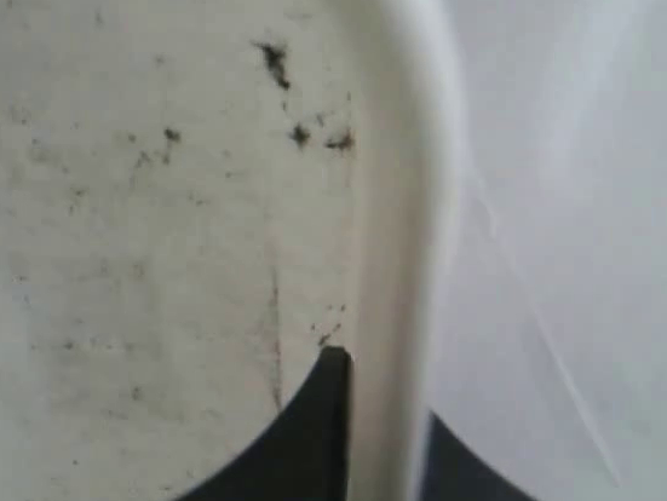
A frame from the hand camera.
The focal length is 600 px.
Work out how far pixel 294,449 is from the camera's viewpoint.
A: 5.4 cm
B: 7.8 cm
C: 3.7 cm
B

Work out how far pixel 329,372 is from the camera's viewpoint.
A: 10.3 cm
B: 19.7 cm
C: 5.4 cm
A

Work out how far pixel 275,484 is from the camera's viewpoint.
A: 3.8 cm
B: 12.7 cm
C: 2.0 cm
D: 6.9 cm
D

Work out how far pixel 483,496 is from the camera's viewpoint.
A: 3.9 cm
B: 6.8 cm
B

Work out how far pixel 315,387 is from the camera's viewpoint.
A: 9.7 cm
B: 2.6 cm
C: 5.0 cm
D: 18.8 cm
A

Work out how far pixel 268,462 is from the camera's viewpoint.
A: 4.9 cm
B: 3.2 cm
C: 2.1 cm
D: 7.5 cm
D

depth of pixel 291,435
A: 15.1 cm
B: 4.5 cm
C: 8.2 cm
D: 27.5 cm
C

